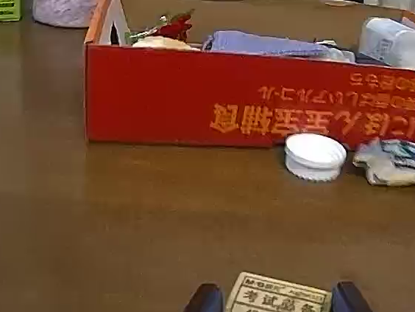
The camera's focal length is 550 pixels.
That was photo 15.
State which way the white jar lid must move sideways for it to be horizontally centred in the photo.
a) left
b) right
a
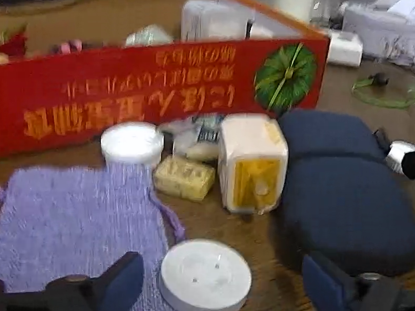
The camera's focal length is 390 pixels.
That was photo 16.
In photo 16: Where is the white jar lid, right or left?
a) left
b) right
a
